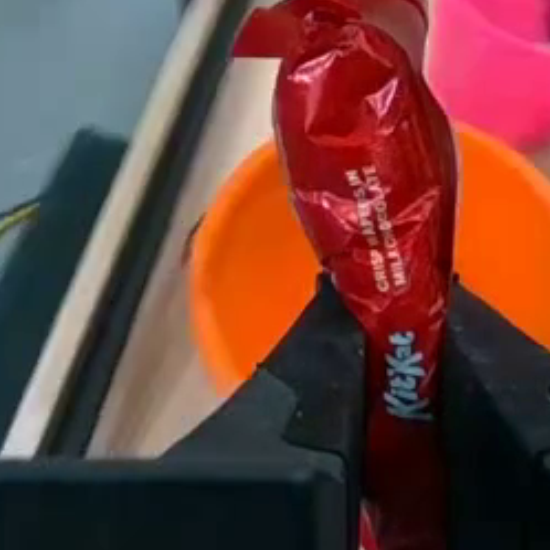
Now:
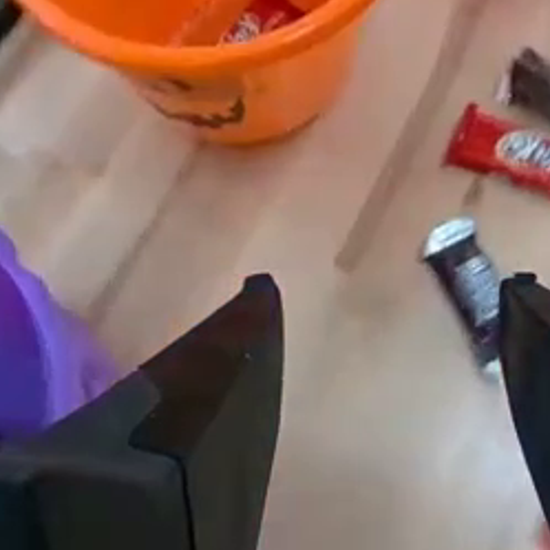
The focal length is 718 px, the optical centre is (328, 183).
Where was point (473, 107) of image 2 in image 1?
out of view
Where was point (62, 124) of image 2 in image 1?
hidden
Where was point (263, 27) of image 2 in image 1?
hidden
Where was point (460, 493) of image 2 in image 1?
out of view
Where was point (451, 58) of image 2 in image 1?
hidden
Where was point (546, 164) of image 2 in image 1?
out of view
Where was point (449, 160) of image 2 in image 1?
out of view
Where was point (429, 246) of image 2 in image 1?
out of view
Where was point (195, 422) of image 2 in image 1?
on the gripper
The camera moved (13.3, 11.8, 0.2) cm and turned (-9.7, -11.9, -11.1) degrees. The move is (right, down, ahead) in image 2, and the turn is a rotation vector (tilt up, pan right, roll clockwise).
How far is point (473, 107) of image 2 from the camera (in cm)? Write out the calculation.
In image 1: out of view, so can't triangulate
Depth by eye ≈ 37.8 cm
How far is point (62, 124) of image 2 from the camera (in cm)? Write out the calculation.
In image 1: hidden, so can't triangulate
Depth by eye ≈ 39.0 cm
